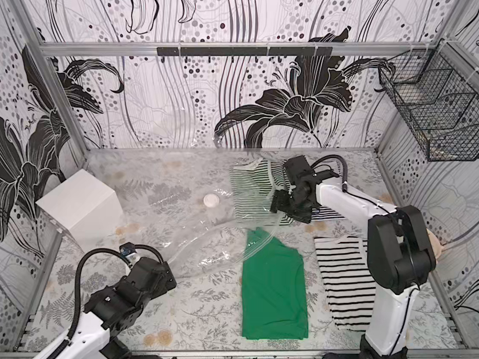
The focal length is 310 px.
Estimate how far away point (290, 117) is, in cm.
116.6
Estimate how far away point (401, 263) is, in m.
0.525
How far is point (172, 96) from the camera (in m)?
1.096
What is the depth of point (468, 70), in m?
0.818
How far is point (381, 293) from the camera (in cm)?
58.1
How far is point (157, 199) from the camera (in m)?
1.083
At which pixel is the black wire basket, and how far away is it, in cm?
(448, 101), 91.8 cm
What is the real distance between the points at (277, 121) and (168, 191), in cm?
48.2
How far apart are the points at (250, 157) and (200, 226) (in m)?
0.359
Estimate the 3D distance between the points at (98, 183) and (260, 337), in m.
0.630
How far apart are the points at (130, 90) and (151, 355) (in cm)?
81.0
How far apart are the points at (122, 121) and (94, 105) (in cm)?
11.3
